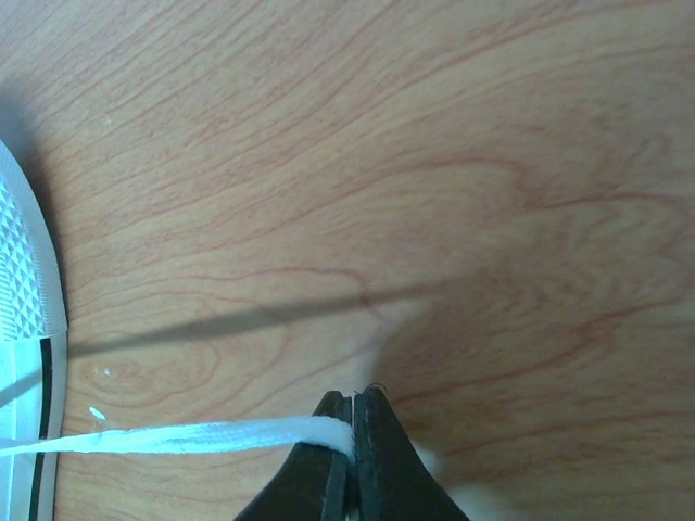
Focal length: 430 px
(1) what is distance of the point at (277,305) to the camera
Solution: around 11.6 cm
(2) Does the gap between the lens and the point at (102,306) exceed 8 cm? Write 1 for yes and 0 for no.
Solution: 1
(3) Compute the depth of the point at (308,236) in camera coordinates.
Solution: around 11.0 cm
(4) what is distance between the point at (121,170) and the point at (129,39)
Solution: around 4.4 cm
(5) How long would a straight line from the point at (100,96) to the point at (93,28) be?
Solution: around 2.5 cm
